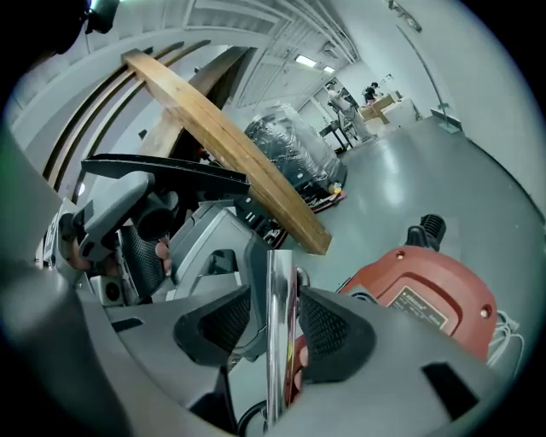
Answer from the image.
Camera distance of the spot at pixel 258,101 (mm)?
3052 millimeters.
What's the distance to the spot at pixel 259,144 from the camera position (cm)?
101.6 centimeters.
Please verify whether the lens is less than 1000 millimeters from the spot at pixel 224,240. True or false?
True.
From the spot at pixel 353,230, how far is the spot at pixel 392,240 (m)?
0.256 meters.
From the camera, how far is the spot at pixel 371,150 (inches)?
53.8 inches.
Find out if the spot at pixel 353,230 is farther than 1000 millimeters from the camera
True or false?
False.
